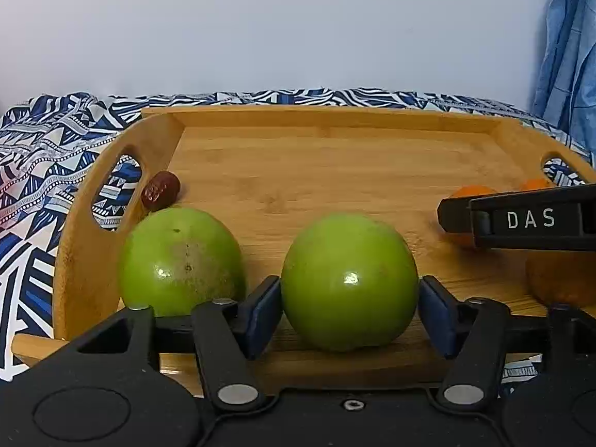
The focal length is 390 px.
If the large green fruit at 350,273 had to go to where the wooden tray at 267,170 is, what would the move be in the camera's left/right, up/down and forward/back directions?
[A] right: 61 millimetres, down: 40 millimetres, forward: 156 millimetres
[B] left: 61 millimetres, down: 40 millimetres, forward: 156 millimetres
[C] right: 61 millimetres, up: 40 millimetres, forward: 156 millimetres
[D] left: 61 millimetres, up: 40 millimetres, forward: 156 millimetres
[D] left: 61 millimetres, up: 40 millimetres, forward: 156 millimetres
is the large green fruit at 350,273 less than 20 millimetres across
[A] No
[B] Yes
[A] No
